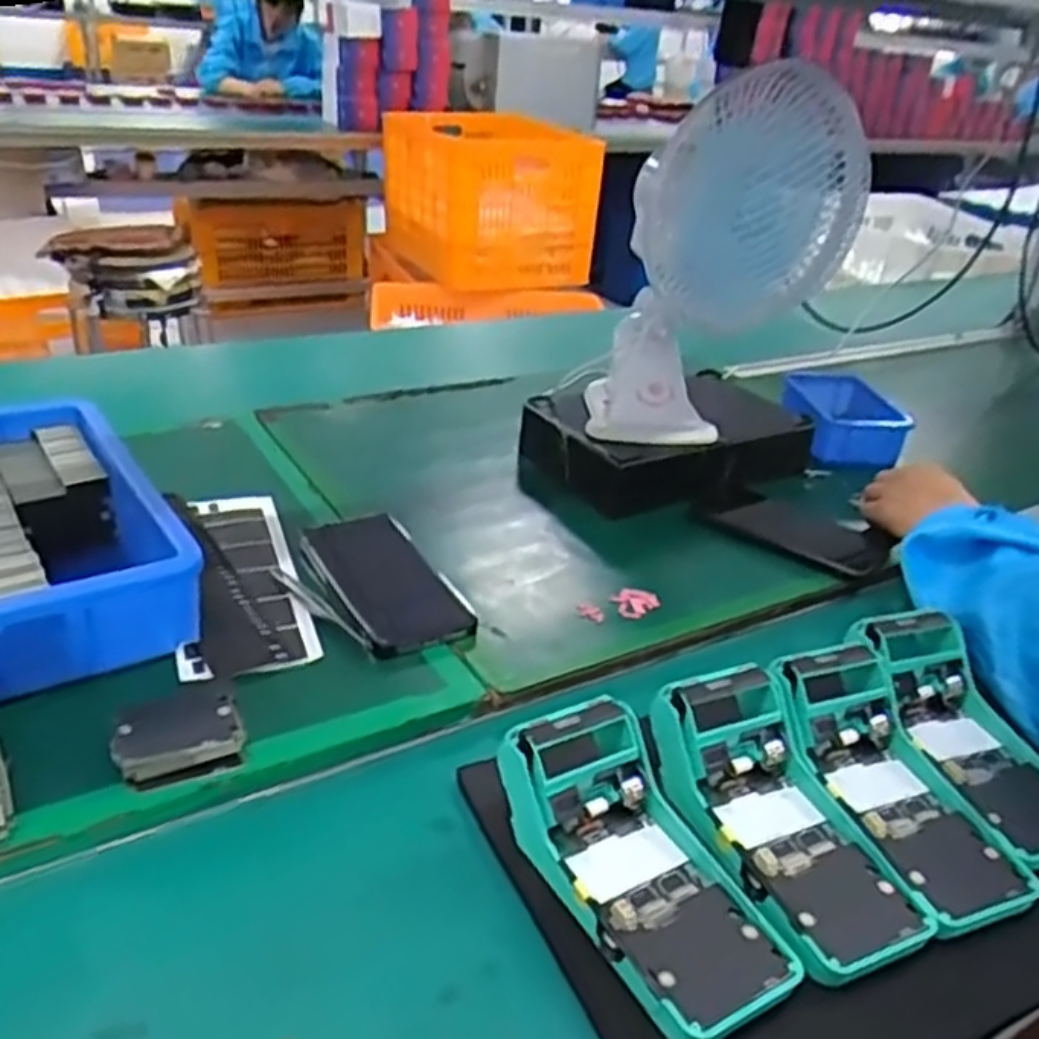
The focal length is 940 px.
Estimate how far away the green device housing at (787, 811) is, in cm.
52.2
